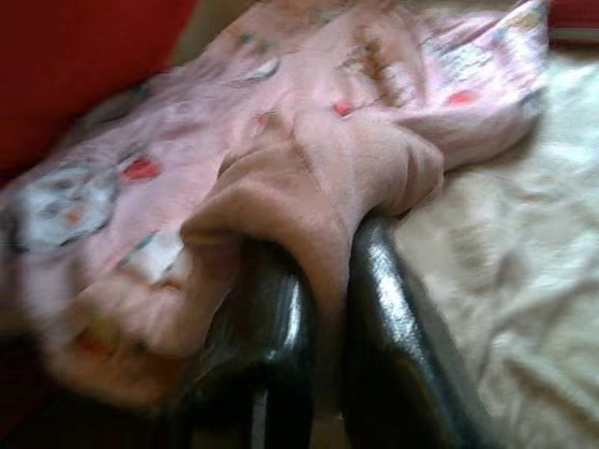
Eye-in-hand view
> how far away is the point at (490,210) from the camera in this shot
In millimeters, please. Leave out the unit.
540
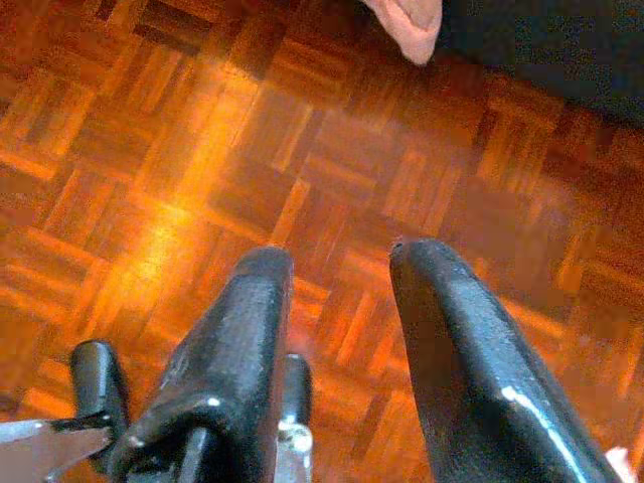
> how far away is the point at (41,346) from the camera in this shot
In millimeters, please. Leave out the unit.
648
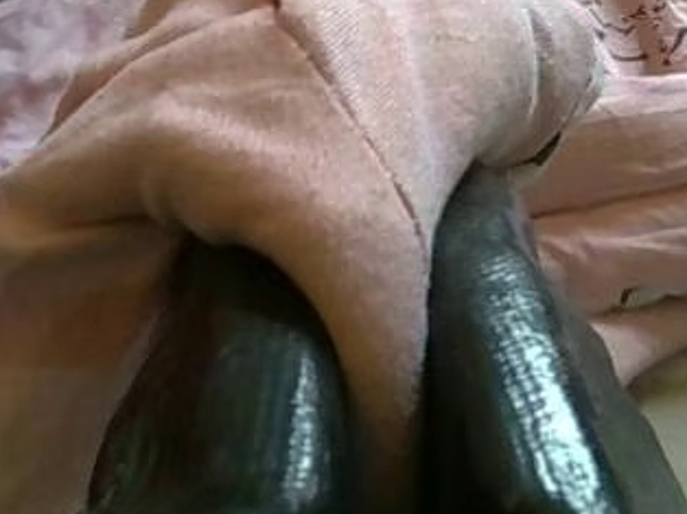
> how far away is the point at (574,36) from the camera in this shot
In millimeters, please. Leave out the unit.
97
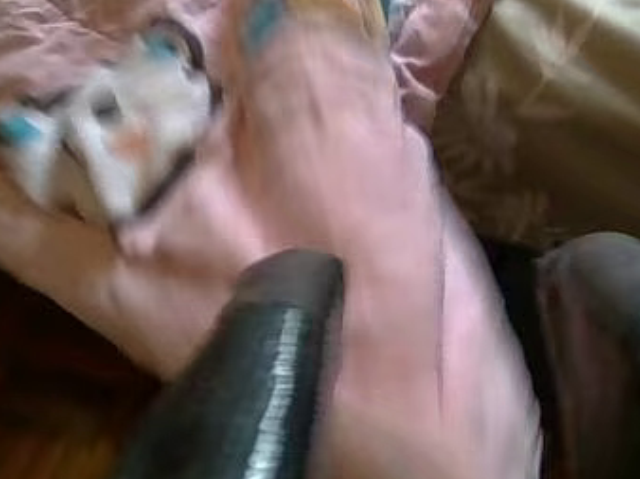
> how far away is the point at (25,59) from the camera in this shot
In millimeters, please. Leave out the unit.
515
